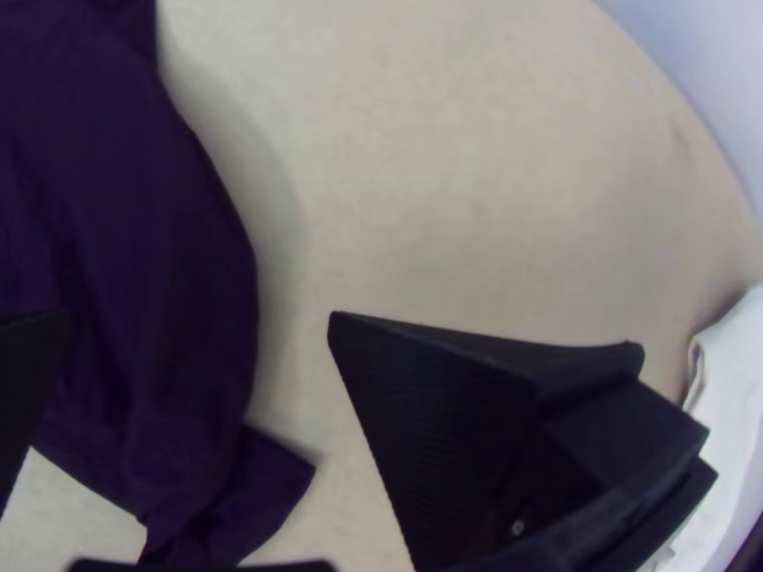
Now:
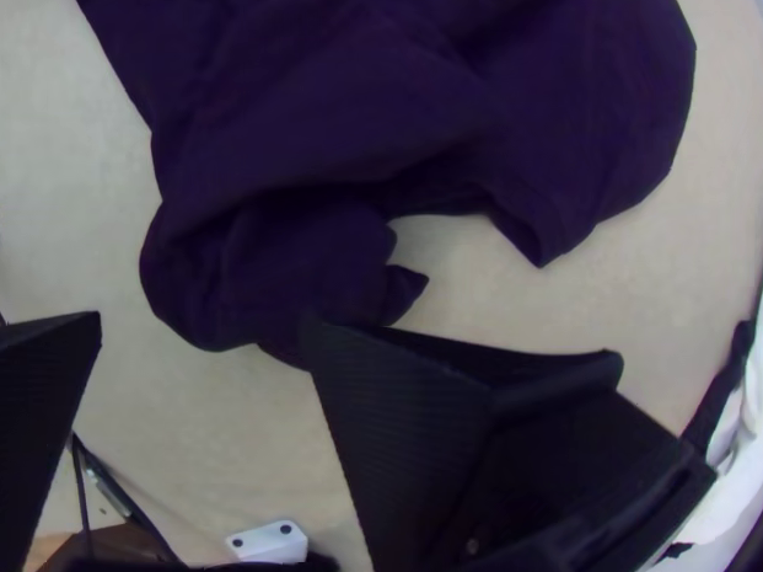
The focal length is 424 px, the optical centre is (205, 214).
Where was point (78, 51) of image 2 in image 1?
out of view
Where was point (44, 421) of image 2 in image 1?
on the gripper
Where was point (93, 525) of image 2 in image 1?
out of view
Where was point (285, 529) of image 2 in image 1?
out of view
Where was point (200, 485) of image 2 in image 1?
out of view
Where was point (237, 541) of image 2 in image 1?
out of view
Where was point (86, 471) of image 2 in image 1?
out of view
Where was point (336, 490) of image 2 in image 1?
out of view
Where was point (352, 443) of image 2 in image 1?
on the gripper
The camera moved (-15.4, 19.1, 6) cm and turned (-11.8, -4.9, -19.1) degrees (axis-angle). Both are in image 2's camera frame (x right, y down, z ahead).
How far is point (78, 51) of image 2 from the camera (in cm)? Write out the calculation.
Same point in image 1: out of view, so can't triangulate
Depth by eye ≈ 25.4 cm
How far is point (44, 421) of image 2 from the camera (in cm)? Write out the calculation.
Same point in image 1: it moves with the camera, so can't triangulate
Depth by eye ≈ 8.0 cm
